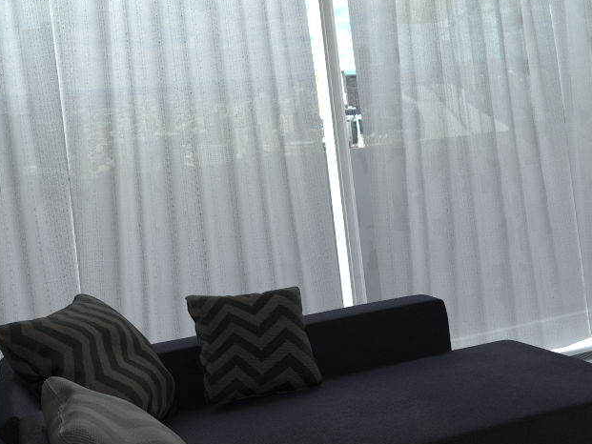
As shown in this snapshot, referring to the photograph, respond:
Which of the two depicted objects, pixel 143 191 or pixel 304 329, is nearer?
pixel 304 329

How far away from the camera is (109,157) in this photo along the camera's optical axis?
3.45m

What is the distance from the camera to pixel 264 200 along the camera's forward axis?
12.2ft

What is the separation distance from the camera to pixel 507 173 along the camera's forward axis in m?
4.10

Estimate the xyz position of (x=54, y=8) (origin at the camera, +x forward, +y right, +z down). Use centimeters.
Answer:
(341, -98, -87)

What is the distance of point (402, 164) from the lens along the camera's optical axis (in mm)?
3825

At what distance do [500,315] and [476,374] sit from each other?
1313 mm

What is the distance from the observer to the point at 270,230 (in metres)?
3.73

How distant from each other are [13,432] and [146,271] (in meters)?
1.59

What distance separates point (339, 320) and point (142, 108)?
124 cm

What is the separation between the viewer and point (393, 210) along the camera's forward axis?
3886 mm

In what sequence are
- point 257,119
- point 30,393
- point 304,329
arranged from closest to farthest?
point 30,393, point 304,329, point 257,119

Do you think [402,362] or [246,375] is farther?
[402,362]

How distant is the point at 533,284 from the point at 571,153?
2.26 feet

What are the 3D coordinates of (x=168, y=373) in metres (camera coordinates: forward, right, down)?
(2.81, -0.41, 0.48)

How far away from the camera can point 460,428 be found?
2.41 m

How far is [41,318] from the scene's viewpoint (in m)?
2.50

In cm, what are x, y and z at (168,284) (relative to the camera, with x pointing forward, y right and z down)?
(360, -53, 26)

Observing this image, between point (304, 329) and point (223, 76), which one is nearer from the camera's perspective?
point (304, 329)

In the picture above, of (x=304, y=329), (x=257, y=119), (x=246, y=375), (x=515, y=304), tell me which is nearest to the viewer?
(x=246, y=375)

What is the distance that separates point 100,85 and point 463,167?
1712 mm

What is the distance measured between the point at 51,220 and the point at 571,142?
98.8 inches

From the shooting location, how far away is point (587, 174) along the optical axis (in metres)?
4.24
